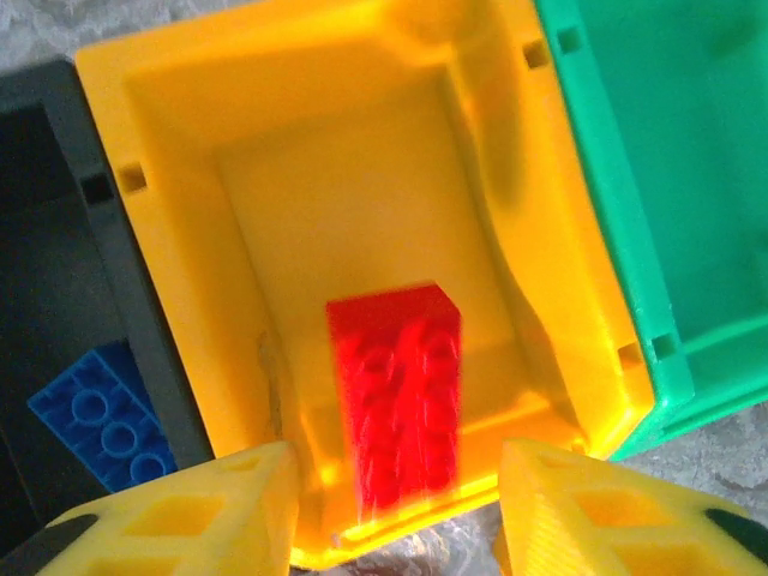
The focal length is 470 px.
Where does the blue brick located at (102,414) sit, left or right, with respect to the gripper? left
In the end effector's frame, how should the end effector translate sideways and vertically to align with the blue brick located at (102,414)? left by 10.2 centimeters; down by 3.7 centimeters
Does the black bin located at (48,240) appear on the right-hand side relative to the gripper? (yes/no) no
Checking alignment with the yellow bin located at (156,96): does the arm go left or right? left
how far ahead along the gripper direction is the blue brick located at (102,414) 5.7 centimeters
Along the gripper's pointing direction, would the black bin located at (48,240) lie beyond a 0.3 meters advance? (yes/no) no
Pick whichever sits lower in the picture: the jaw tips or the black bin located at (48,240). the jaw tips
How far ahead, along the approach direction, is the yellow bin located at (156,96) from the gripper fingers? 7.0 centimeters
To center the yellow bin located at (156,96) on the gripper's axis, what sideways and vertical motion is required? left by 6.7 centimeters; up by 6.4 centimeters
